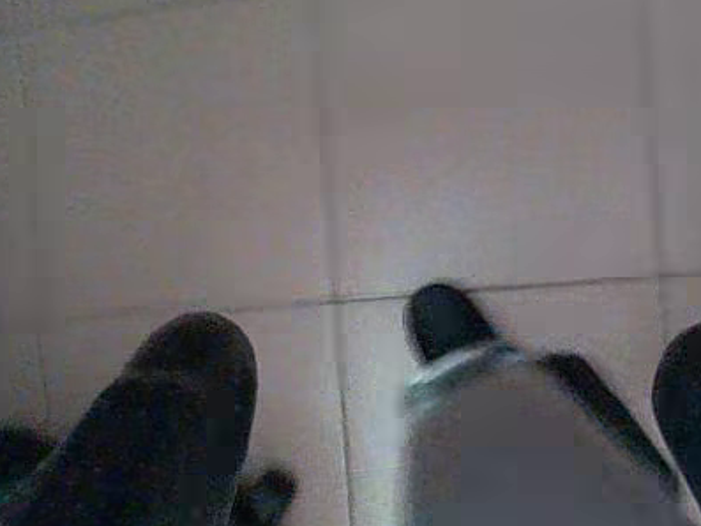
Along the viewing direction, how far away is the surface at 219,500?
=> 8.4 cm
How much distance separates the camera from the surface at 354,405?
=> 62.9 cm
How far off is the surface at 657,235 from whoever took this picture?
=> 58.5 cm
